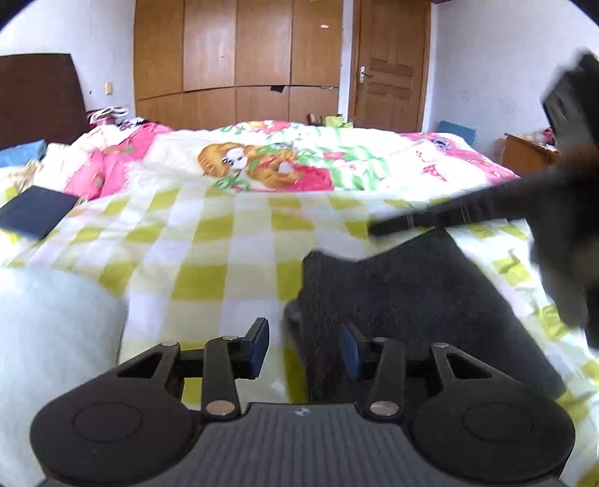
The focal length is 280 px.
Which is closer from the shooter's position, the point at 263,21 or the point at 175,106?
the point at 263,21

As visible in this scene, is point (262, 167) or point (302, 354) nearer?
point (302, 354)

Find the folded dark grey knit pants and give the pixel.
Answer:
[411,311]

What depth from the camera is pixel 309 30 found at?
1.585 metres

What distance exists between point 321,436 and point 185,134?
1104 mm

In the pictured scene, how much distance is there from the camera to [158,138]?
81.5cm

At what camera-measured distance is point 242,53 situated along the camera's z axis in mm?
1619

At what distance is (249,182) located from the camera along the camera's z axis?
58.8 cm

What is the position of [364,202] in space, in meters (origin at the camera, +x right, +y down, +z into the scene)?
(0.115, -0.107, 0.500)

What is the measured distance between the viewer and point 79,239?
333mm

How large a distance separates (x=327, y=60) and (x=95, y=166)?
74.80 inches

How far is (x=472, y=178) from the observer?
2.220 ft

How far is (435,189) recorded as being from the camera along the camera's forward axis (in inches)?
22.57

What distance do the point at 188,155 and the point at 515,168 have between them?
5.534ft

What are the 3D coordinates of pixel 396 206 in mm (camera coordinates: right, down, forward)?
(173, -99, 489)

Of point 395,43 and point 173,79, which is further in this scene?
point 395,43

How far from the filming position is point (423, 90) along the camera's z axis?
7.792 ft

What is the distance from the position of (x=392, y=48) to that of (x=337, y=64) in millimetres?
915
